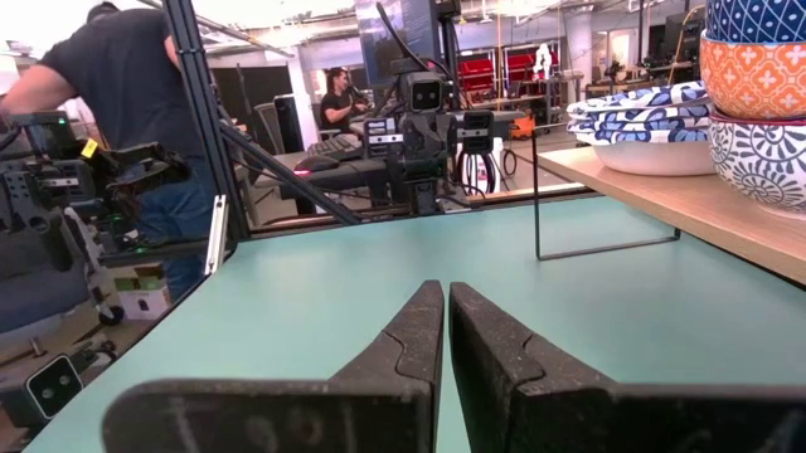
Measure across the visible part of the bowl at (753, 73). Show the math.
Actual span ~ 3.9 cm
Edges: (753, 44), (753, 118)
Apparent span = 118 - 44 = 74 px
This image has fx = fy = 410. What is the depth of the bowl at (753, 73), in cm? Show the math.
Distance from the camera = focal length * actual span / apparent span = 410 * 3.9 / 74 = 21.6 cm
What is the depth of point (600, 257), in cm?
58.4
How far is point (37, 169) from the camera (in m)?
0.747
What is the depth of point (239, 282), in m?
0.630
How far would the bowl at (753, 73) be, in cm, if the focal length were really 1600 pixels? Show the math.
Distance from the camera = focal length * actual span / apparent span = 1600 * 3.9 / 74 = 84.3 cm
